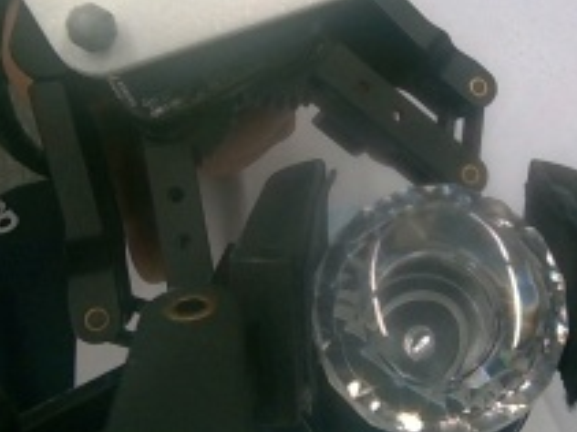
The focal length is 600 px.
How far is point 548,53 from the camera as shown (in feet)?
0.942

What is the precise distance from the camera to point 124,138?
13.9 cm

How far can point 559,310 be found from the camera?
0.249 feet

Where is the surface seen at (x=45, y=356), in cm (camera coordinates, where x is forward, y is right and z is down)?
(25.6, -9.5, 5.6)

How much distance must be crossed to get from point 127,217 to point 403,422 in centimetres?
9.0

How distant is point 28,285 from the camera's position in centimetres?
27.2

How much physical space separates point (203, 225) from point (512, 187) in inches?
6.32

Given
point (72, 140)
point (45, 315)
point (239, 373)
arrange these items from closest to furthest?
point (239, 373) → point (72, 140) → point (45, 315)

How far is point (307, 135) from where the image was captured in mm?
265

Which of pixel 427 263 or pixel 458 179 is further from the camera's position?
pixel 458 179

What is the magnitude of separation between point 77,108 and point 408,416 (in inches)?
3.69

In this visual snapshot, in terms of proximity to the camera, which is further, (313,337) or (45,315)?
(45,315)

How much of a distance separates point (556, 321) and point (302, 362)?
34 mm

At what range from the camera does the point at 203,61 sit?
12.3 cm

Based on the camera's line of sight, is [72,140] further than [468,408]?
Yes

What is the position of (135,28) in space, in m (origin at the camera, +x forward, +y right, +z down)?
(0.082, -0.020, -0.025)

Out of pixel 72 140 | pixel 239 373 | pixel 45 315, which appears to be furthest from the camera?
pixel 45 315

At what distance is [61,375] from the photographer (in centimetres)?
25.1

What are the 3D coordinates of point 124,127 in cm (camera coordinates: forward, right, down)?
(13.8, -3.6, -2.0)

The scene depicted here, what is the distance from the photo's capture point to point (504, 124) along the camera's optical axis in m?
0.263

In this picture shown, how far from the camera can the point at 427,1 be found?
31.2cm

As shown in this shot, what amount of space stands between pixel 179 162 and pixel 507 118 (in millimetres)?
185

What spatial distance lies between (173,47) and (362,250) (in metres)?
0.038
